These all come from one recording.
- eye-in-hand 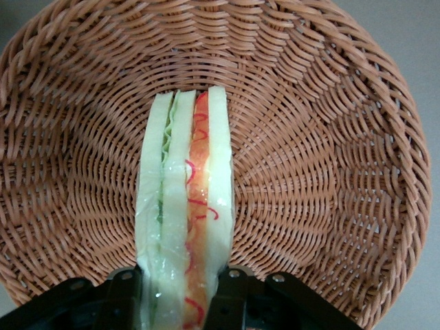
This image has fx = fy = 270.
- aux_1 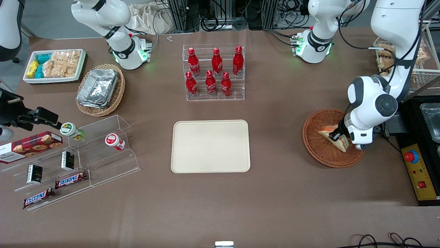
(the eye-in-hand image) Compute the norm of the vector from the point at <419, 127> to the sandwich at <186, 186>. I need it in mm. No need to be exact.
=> Straight-line distance, the point at <419, 127> to the sandwich at <186, 186>: 135 mm.
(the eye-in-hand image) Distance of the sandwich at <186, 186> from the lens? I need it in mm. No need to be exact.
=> The depth of the sandwich at <186, 186> is 128 mm.
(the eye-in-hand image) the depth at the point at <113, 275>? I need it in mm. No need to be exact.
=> The depth at the point at <113, 275> is 118 mm.
